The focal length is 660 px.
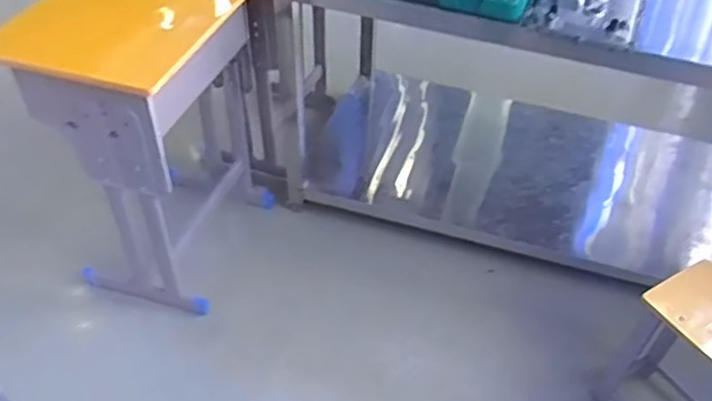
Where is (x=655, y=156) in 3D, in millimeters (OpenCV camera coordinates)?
(1107, -158, 2398)

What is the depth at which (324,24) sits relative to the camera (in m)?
2.435

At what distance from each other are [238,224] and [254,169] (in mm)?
217

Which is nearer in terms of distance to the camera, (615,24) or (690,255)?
(615,24)

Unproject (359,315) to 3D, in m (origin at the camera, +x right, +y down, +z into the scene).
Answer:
(0.011, 0.352, 1.980)

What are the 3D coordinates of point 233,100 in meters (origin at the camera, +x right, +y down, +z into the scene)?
(-0.356, -0.285, 2.013)

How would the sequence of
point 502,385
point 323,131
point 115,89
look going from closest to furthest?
point 115,89
point 502,385
point 323,131

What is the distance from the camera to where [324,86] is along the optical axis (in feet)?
8.572

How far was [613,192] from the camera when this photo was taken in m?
2.270

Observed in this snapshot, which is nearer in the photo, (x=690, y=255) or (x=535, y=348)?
(x=535, y=348)

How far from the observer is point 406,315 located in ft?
6.288

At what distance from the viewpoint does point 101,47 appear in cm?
167.9

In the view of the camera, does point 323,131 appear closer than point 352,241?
No

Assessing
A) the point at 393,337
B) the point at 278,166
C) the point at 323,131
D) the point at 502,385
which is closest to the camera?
the point at 502,385

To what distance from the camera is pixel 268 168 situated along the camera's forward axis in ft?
7.467

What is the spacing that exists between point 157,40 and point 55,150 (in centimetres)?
64.9

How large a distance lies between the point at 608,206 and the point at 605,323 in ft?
1.710

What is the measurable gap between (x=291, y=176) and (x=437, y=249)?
54.1 cm

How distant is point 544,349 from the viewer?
1.796 metres

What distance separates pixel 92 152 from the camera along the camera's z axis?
1.562 m

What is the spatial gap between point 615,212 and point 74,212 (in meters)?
1.738

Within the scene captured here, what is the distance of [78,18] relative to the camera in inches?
63.99

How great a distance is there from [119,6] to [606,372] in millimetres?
1533
